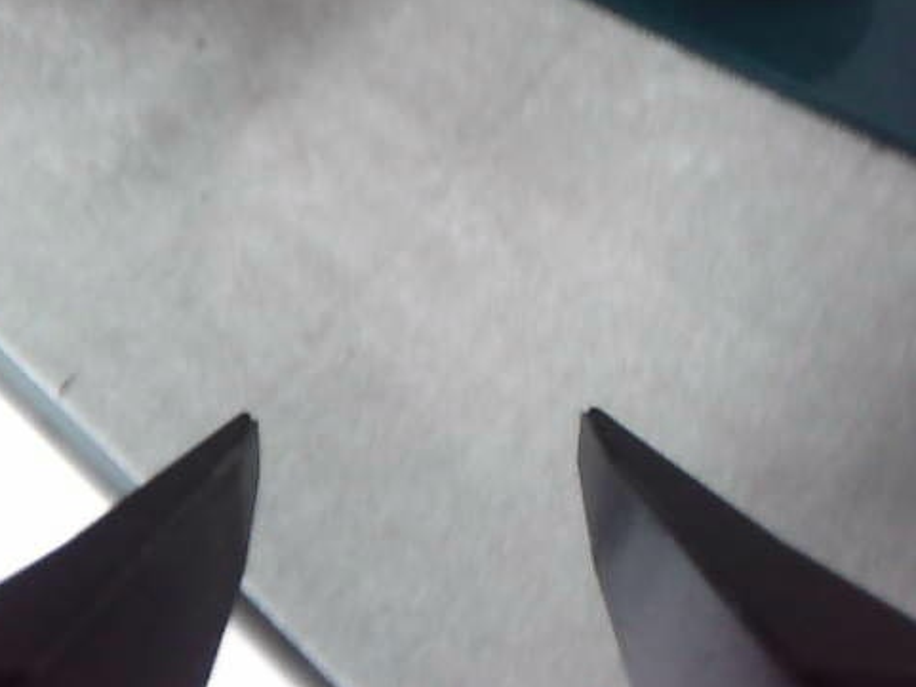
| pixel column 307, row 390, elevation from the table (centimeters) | 0 |
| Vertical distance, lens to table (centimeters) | 30 |
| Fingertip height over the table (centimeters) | 17 |
